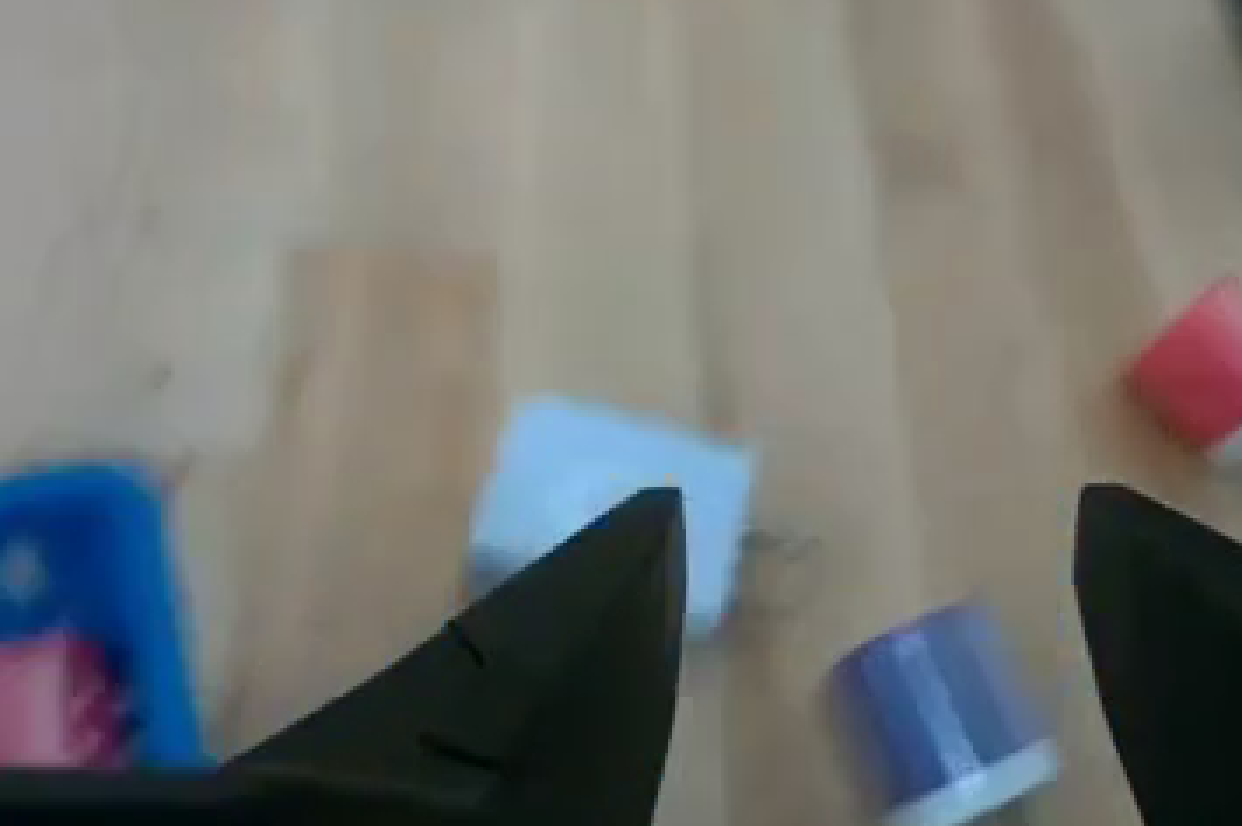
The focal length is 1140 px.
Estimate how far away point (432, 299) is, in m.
0.236
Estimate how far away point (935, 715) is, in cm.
19.4
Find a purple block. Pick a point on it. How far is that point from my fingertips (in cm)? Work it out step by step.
Where the fingertips would meet: pixel (891, 526), depth ≈ 11.0 cm
Purple block: pixel (935, 715), depth ≈ 19.4 cm
Ahead = object depth - fingertip depth = 19.4 - 11.0 = 8.4 cm
Right of the fingertips ≈ 1.6 cm
Down from the fingertips ≈ 4.7 cm
Total distance = √(ahead² + right² + down²) = √(8.4² + 1.6² + 4.7²) = 9.8 cm
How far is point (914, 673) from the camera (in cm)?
19.9
